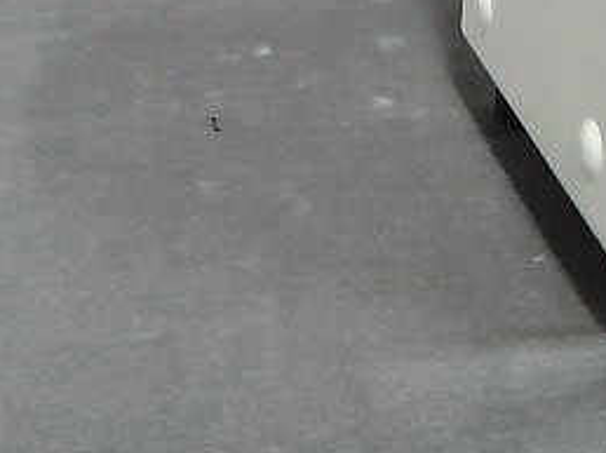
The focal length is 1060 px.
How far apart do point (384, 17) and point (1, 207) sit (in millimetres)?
251

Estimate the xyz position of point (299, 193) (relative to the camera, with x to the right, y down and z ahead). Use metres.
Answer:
(-0.001, -0.013, 0.415)

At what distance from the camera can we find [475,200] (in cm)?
40.8

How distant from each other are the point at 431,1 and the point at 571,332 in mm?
296

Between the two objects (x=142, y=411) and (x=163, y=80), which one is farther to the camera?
(x=163, y=80)

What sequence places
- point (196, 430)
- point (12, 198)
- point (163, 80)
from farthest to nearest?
point (163, 80), point (12, 198), point (196, 430)

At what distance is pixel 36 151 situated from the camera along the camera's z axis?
44.7 centimetres

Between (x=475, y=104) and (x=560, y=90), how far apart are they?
13.1cm

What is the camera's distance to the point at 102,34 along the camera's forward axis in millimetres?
557

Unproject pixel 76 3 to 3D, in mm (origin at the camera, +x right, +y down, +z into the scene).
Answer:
(-127, -125, 599)

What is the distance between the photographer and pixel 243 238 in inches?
15.32

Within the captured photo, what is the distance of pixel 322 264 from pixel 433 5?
25.8 cm

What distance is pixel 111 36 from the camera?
55.7cm

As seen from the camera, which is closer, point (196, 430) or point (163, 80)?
point (196, 430)

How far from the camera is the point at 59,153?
447 mm

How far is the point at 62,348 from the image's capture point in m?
0.335

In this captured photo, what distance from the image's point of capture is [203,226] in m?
0.396

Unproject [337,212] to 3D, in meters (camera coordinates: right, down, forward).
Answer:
(0.013, -0.005, 0.403)

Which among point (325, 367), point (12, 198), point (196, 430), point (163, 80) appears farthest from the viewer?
point (163, 80)

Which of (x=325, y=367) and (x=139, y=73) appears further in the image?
(x=139, y=73)

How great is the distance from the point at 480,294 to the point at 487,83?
16.9cm

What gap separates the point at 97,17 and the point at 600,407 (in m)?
0.371

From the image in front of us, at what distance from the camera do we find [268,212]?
0.404m
